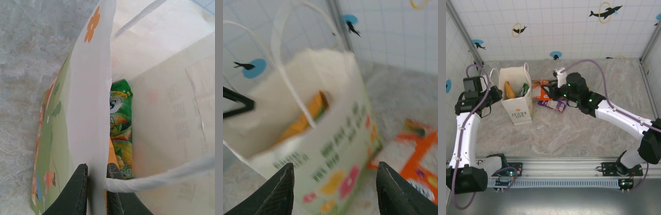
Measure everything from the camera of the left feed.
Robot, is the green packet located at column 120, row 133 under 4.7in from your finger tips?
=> No
